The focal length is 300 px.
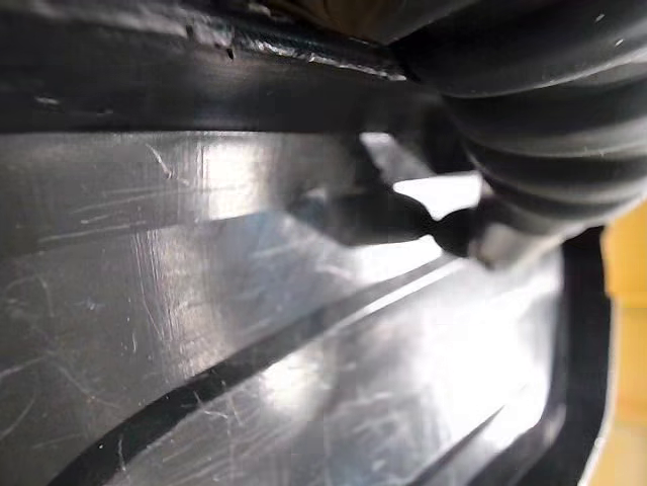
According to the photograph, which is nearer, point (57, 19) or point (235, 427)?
point (57, 19)

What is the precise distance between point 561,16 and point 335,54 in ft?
0.127

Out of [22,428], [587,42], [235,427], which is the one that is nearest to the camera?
[587,42]

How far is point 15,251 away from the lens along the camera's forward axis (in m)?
0.064

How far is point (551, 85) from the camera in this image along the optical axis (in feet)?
0.198

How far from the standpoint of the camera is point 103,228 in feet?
0.242

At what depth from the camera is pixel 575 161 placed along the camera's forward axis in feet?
0.239

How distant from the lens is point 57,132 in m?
0.067

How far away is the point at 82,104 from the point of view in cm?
6.5

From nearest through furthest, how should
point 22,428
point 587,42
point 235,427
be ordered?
point 587,42 → point 22,428 → point 235,427

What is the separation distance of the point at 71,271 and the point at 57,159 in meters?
0.025

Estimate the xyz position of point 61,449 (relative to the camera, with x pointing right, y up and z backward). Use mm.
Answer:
(-65, -47, -72)

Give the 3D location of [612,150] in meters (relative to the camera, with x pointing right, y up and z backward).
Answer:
(0.061, 0.022, -0.067)

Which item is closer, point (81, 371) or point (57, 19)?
point (57, 19)

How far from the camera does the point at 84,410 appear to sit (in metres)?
0.074

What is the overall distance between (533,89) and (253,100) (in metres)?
0.063

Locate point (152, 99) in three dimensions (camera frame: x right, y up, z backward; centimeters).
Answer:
(-4.1, 3.4, -7.0)

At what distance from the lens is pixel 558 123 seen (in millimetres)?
66

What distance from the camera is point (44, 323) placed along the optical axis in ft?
0.224

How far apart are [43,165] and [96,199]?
11 mm

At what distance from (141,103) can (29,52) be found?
2.2 cm

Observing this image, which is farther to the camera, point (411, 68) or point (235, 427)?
point (235, 427)
